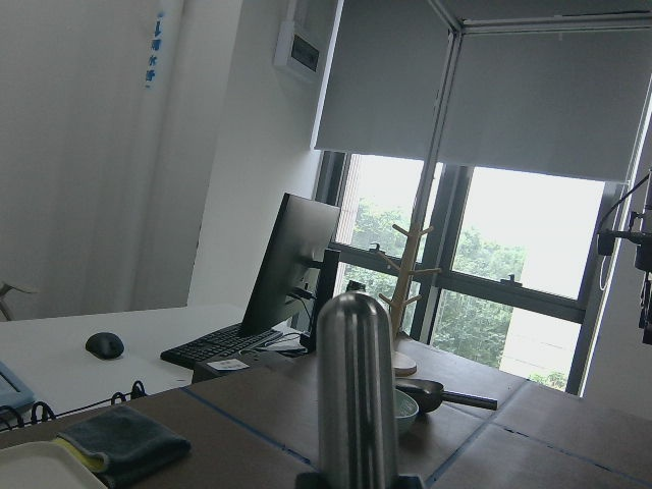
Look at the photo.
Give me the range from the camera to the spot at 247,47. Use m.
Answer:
2.456 m
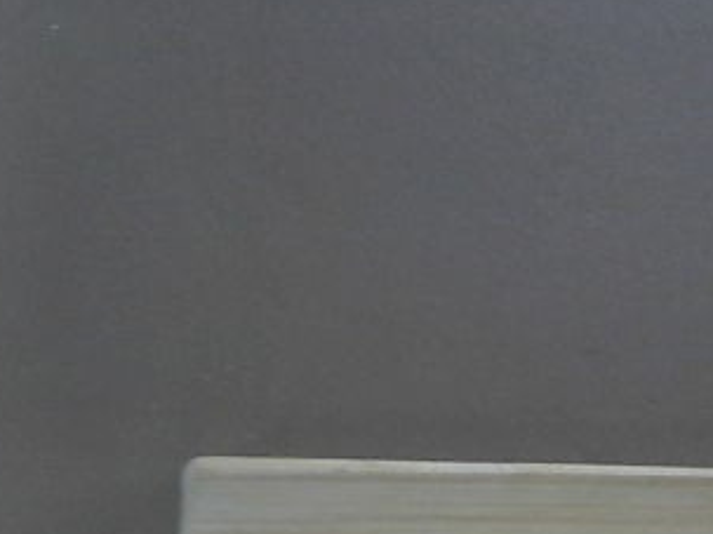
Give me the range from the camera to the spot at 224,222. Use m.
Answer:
0.251 m
